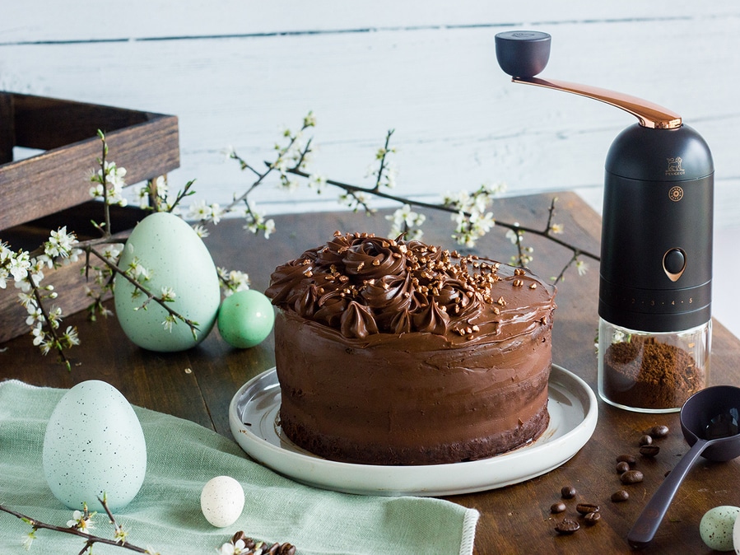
width of the chocolate layer cake in scene: 14.8 cm
the white ceramic plate end-to-end length: 19.0 cm
length of the manual coffee grinder: 22.8 cm
